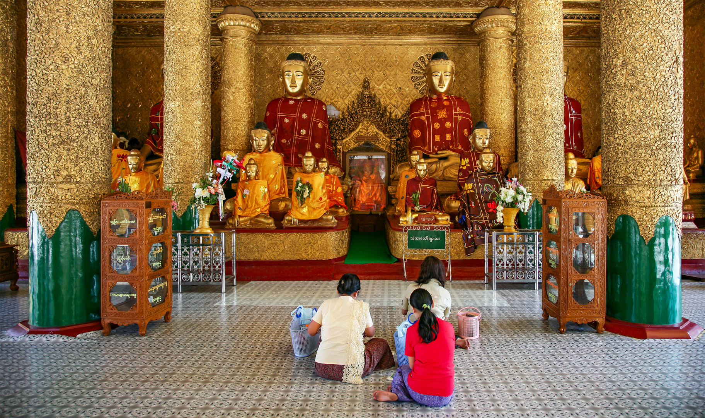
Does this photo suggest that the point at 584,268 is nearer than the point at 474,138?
Yes

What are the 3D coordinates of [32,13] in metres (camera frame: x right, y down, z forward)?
(-2.69, -1.64, 3.52)

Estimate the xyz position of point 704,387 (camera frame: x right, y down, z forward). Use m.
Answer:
(2.11, 1.07, 2.51)

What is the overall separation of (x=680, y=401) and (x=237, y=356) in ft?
9.08

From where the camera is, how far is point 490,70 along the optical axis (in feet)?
28.2

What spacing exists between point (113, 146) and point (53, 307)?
581 cm

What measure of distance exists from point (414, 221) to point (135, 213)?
12.9 ft

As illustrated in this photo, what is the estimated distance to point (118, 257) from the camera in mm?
3658

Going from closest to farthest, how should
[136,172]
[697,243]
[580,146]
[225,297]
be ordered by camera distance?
[225,297]
[697,243]
[136,172]
[580,146]

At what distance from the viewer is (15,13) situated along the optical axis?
686cm

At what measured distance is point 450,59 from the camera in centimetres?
981

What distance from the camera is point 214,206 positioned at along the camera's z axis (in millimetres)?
6070

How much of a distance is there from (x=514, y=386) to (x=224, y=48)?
317 inches

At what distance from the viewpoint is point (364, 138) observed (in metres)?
9.78

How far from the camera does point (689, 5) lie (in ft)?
27.1

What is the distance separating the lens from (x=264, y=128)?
742 cm

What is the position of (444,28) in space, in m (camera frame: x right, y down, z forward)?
(2.07, -4.04, 9.42)

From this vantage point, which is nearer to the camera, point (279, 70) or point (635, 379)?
point (635, 379)

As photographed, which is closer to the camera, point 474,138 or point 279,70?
point 474,138

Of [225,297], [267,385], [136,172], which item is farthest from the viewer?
[136,172]

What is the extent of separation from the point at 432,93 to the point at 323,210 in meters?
4.29

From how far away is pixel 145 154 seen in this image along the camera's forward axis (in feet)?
29.6

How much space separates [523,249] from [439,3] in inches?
234
